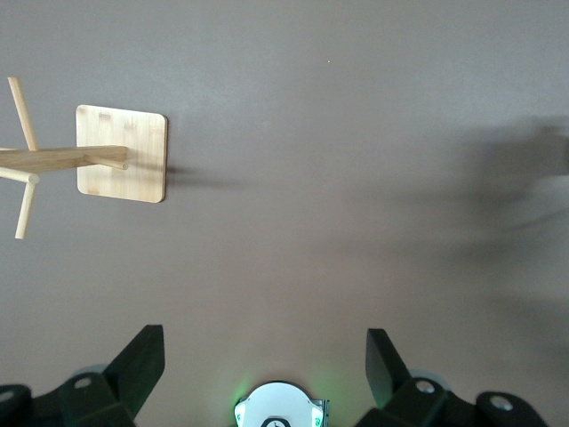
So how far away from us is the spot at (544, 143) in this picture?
0.602 m
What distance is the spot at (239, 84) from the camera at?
0.596 m
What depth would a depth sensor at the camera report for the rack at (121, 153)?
0.596 m
